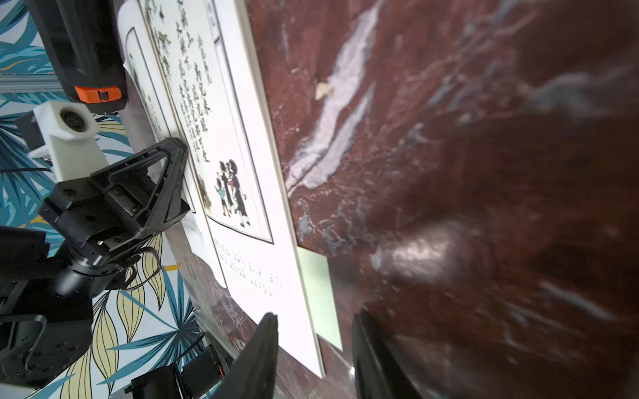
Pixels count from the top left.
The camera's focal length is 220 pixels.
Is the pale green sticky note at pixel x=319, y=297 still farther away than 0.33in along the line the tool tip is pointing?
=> yes
